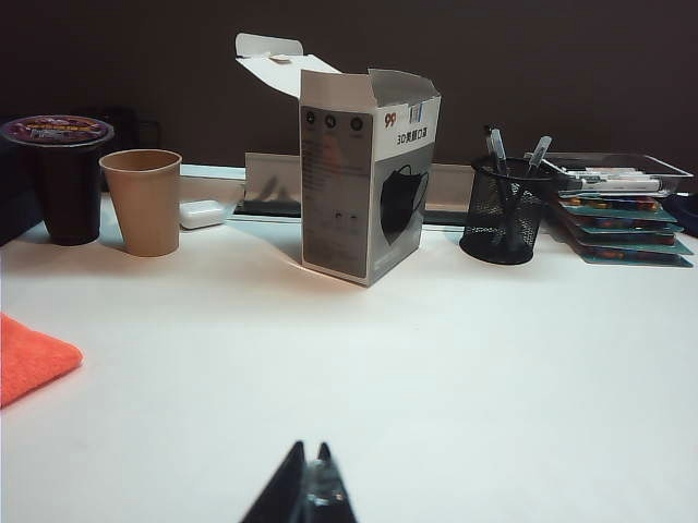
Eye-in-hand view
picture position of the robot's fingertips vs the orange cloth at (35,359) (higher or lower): Lower.
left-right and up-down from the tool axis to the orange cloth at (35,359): Left: 8.3 inches / down: 5.6 inches.
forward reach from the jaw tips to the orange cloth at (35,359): 7.7 inches.
